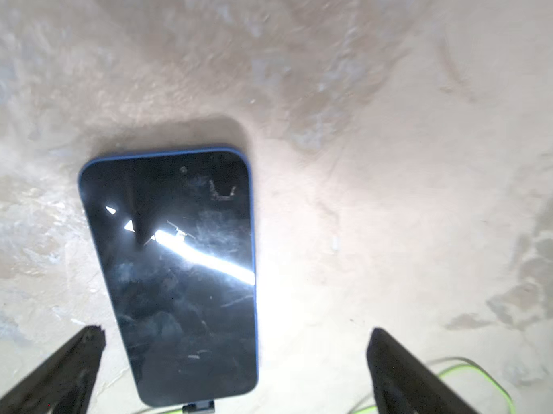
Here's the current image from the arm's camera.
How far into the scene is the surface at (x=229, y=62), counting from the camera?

About 107 mm

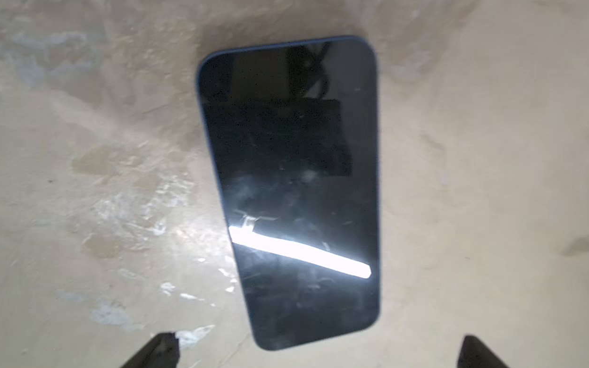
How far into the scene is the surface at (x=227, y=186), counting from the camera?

About 141 mm

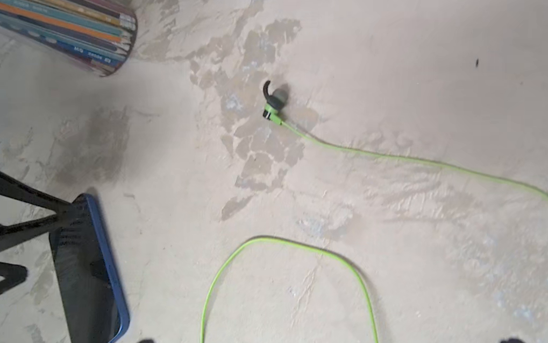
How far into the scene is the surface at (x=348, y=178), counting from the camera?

About 266 mm

